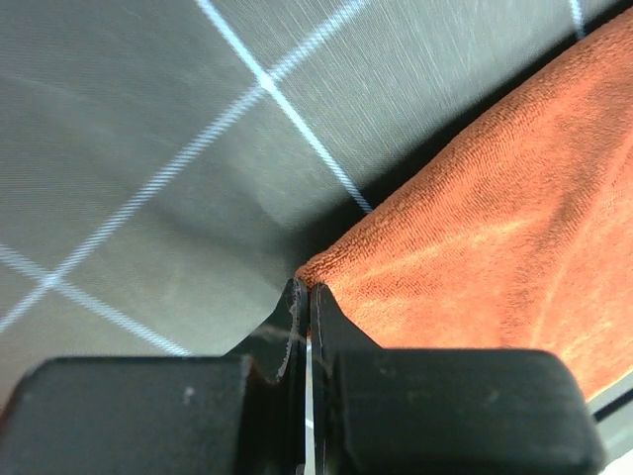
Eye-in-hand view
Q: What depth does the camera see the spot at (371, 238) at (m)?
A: 0.15
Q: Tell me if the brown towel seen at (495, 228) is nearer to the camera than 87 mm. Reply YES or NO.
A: NO
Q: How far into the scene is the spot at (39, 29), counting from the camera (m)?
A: 0.10
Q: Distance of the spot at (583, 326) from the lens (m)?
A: 0.24
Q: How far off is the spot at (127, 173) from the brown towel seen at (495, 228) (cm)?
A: 15
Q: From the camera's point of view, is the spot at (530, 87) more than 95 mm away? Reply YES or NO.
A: YES
